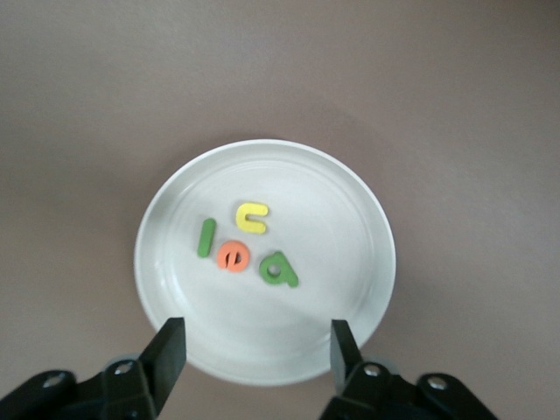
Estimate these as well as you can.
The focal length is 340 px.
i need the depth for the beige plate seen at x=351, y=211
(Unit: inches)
10.3 in.
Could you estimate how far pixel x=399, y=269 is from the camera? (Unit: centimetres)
28.6 cm.
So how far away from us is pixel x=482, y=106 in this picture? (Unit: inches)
10.2 in.
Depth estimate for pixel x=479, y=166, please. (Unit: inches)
10.6 in.
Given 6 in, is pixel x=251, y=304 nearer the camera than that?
No.
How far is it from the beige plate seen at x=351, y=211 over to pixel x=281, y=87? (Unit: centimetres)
10.8 cm.
